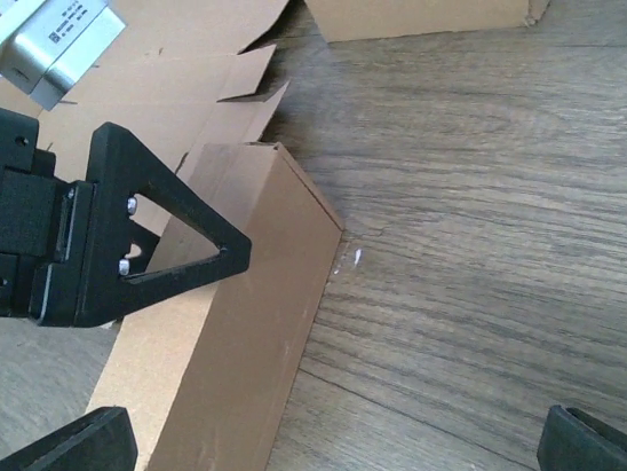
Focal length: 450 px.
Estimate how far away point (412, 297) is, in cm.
27.0
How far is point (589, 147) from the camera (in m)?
0.262
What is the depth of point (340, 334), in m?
0.279
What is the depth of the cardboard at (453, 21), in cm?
36.9
